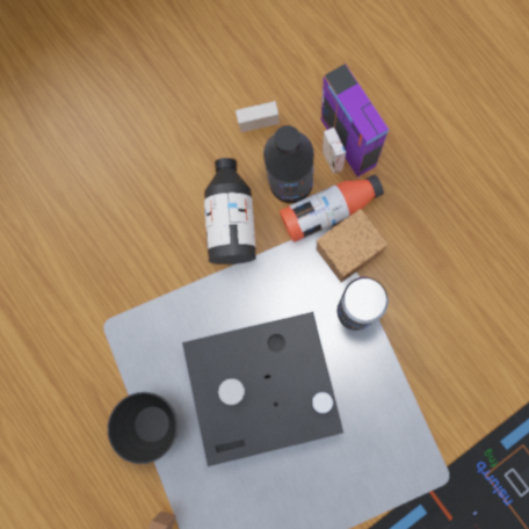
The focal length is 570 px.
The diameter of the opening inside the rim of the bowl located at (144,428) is 8 cm.
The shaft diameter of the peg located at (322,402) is 2 cm.
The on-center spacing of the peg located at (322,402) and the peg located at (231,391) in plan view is 11 cm.
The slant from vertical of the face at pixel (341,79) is 90 deg.
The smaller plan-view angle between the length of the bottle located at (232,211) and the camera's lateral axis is 86 deg.
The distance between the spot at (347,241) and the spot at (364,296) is 11 cm.
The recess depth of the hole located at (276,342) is 2 cm.
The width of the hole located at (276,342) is 2 cm.
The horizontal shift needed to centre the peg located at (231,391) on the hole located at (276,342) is 8 cm.
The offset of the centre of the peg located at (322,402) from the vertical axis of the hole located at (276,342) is 9 cm.
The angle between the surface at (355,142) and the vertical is 0 deg.
